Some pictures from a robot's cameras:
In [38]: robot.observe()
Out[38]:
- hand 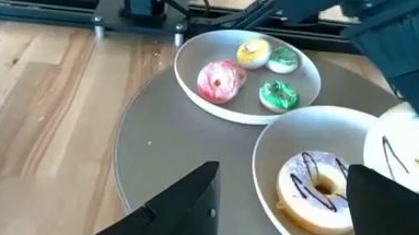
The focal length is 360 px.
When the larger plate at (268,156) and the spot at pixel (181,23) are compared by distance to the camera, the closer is the larger plate at (268,156).
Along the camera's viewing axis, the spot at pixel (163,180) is 35 cm out.
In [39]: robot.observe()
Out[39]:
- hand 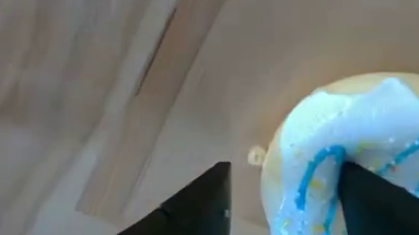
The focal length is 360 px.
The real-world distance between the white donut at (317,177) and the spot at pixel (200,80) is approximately 5 cm.
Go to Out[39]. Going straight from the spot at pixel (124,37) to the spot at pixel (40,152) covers 5 cm.
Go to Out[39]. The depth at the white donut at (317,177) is 10 cm.
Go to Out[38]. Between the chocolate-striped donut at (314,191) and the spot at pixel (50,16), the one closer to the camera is the chocolate-striped donut at (314,191).
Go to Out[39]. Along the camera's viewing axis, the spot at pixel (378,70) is 11 cm out.
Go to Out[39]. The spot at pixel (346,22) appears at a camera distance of 11 cm.
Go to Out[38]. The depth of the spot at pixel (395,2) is 20 cm.
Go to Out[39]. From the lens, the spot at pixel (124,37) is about 11 cm away.
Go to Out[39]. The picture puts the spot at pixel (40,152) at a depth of 13 cm.
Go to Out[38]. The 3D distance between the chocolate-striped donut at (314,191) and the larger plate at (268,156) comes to 6 cm.
